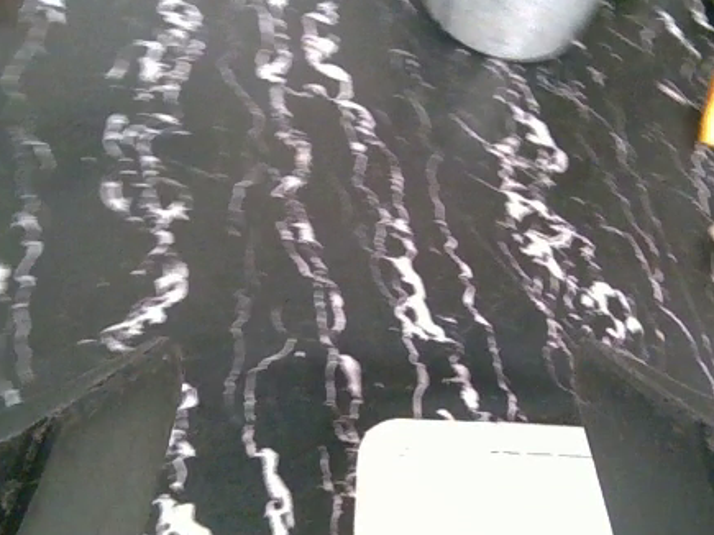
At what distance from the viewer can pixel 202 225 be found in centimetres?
42.9

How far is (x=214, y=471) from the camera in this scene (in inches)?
14.37

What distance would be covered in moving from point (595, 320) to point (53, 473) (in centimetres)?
39.1

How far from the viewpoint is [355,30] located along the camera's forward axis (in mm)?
514

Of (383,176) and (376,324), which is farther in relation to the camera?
(383,176)

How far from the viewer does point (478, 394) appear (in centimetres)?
39.8

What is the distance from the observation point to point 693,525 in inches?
3.58

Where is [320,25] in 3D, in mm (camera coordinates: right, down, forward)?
(-28, -192, 512)

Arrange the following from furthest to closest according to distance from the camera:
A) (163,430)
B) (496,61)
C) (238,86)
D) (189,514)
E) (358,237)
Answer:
(496,61), (238,86), (358,237), (189,514), (163,430)

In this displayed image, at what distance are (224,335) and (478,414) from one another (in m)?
0.164

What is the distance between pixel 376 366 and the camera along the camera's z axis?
0.400m

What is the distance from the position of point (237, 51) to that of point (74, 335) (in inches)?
9.54

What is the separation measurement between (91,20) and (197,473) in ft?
1.138

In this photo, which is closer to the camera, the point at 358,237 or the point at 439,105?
the point at 358,237

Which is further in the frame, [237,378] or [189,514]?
[237,378]

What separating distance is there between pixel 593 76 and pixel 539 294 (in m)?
0.208

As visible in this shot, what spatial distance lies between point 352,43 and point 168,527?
368 millimetres

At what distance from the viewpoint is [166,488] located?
1.177ft

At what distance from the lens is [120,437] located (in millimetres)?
117

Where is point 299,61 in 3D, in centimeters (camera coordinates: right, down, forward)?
(-4.3, -15.7, 49.5)

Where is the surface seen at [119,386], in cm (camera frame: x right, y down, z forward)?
(-4.3, 2.2, 11.7)

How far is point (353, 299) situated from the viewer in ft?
1.368

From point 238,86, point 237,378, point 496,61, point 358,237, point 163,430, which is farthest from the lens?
point 496,61
